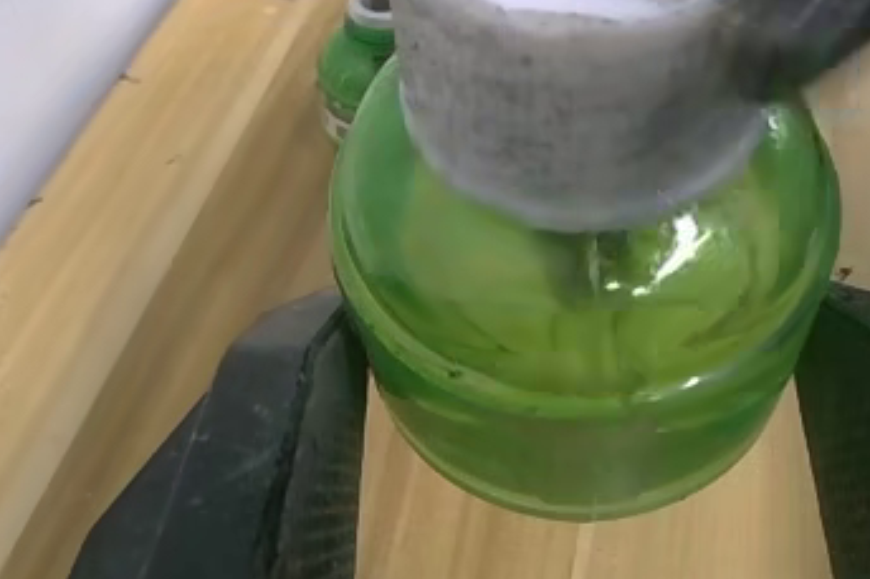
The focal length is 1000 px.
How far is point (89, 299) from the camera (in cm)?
29.7
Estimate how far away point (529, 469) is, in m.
0.083
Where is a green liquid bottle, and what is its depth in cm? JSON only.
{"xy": [577, 317], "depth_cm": 7.3}
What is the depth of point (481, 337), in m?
0.075
